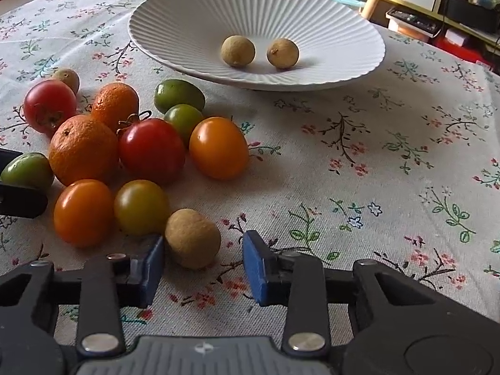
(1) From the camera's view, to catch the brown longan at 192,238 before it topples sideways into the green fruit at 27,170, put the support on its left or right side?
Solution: left
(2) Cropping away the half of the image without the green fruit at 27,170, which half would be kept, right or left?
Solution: left
